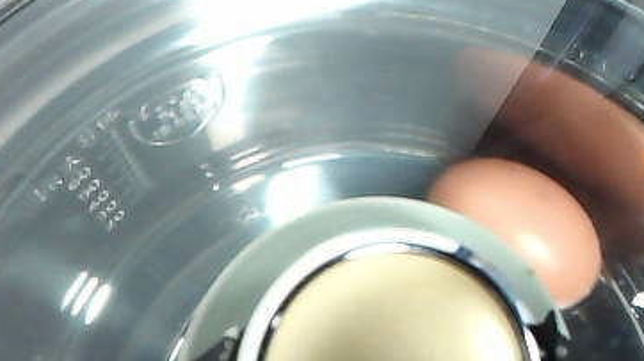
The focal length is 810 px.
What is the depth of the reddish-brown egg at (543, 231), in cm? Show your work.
Physical size ≈ 5.2 cm
Edges: (461, 162), (598, 278)
Size in the image = √((598 − 461)² + (278 − 162)²) = 180 px
Depth = focal length × physical size / size in the image = 810 × 5.2 / 180 = 23.4 cm
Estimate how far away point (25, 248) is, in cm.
19.3
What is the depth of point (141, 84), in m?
0.200
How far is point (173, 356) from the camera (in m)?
0.221
